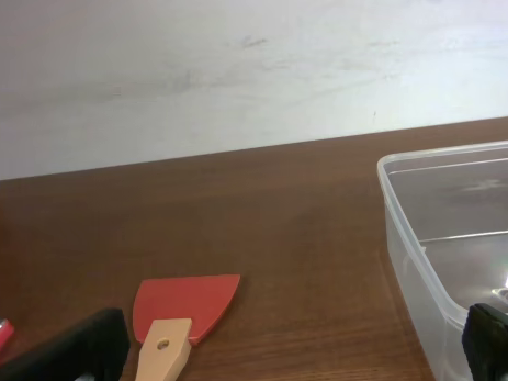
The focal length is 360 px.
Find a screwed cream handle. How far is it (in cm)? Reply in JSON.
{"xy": [164, 353], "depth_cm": 26.9}
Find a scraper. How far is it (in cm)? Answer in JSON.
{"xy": [181, 303], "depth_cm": 31.3}
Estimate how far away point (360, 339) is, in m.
0.28
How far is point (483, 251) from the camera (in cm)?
34.6
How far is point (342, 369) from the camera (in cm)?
26.0
